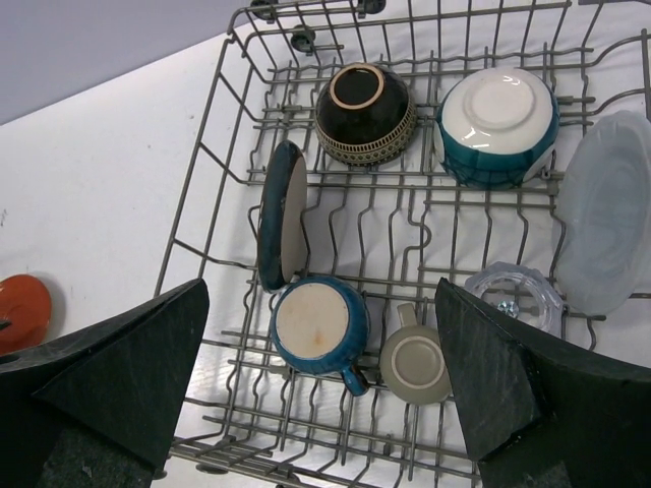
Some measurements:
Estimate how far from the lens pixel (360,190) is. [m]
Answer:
0.434
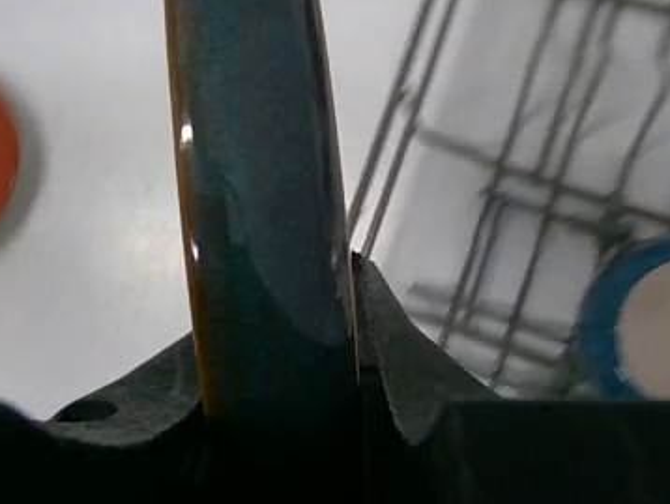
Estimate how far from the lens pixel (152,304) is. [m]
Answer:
0.400
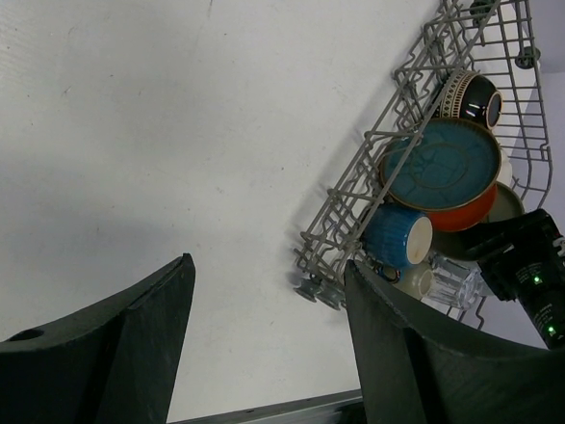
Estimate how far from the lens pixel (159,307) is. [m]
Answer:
0.109
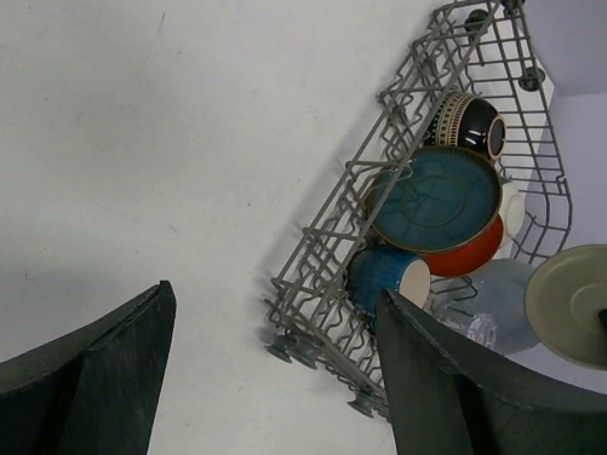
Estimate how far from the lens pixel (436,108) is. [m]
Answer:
0.539
